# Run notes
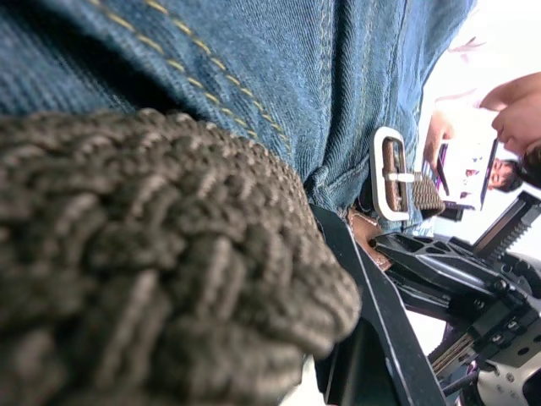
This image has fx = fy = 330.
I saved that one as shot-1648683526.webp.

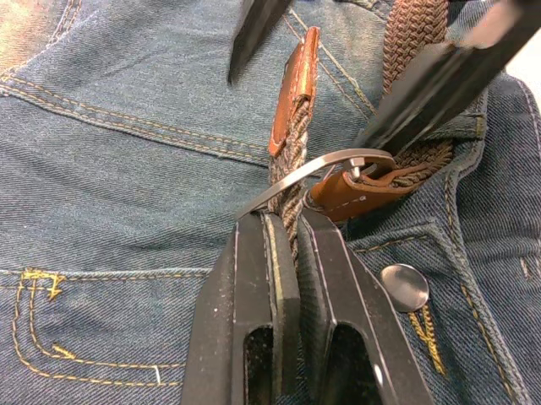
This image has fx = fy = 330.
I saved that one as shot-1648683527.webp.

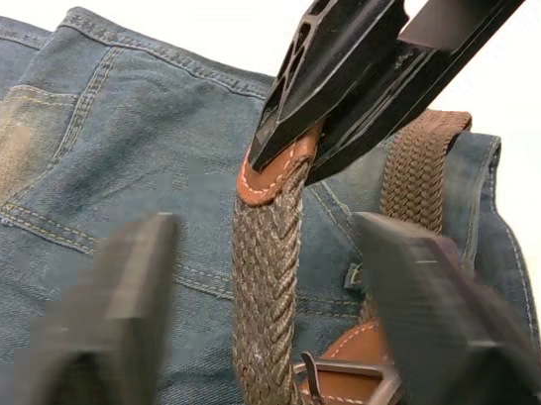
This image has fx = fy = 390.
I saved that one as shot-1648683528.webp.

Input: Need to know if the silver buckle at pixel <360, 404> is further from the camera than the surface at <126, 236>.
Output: Yes
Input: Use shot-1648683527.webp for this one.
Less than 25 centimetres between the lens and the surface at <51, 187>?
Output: Yes
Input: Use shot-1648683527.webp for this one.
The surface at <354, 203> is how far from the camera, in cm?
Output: About 10.0 centimetres from the camera.
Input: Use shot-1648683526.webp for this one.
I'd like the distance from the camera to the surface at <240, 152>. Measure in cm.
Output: Somewhere near 6.5 centimetres.
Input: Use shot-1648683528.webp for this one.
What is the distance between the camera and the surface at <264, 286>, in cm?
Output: Roughly 10.1 centimetres.
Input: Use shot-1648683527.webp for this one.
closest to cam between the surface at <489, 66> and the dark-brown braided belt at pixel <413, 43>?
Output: Looks like the surface at <489, 66>.
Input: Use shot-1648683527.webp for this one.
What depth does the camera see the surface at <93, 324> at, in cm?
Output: I'd estimate 11.9 centimetres.
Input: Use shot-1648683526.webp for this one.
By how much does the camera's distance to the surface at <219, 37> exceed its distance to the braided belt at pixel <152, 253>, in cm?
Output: About 2.3 centimetres.
